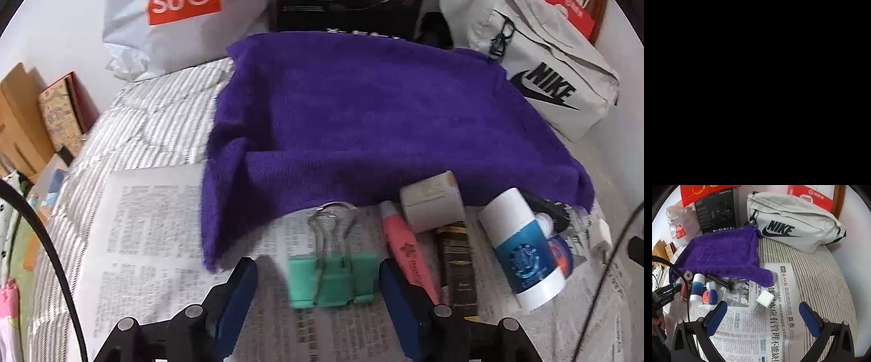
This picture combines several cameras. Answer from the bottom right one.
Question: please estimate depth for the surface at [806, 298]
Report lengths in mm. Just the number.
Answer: 186

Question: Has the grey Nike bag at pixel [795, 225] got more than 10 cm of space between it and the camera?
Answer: yes

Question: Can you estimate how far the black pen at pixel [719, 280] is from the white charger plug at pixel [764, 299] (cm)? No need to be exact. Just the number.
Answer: 12

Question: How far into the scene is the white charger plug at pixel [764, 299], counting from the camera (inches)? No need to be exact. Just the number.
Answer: 6

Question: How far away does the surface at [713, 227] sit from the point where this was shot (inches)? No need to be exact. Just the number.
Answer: 13

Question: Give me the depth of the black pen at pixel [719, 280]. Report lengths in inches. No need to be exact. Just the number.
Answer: 7

